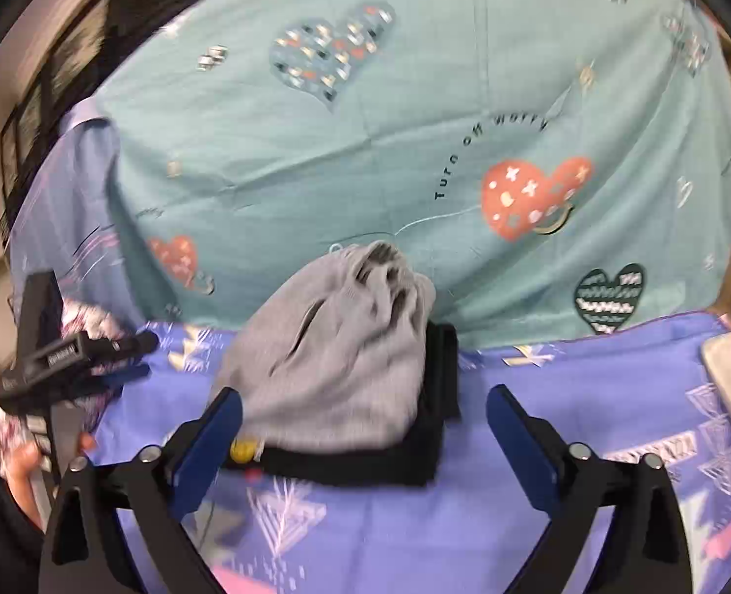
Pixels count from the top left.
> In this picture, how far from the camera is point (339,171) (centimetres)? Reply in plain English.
About 35.0cm from the camera.
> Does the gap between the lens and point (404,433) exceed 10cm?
yes
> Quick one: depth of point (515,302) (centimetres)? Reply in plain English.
38.0cm, roughly.
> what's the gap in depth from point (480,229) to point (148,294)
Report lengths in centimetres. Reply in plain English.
19.1cm, approximately.
